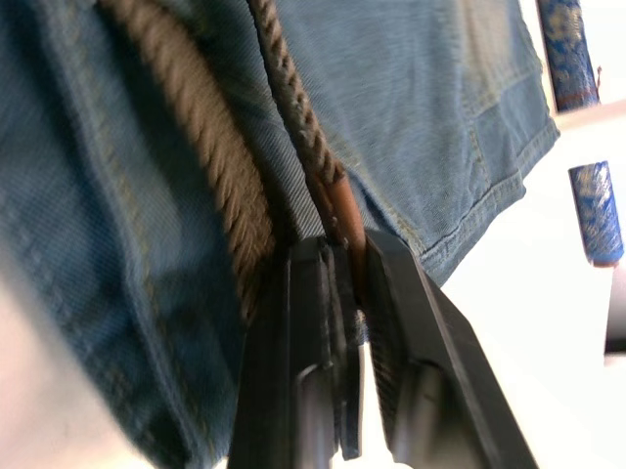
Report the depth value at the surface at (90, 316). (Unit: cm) Estimated at 7.8 centimetres.
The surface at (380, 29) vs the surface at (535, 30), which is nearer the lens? the surface at (380, 29)
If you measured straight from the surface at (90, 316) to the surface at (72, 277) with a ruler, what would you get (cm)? roughly 0.9 centimetres
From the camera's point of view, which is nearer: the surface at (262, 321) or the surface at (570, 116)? Pretty sure it's the surface at (262, 321).
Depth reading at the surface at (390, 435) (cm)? Close to 6.9 centimetres.
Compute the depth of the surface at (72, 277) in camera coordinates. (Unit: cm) Approximately 7.7 centimetres.
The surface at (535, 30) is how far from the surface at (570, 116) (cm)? approx 12.8 centimetres
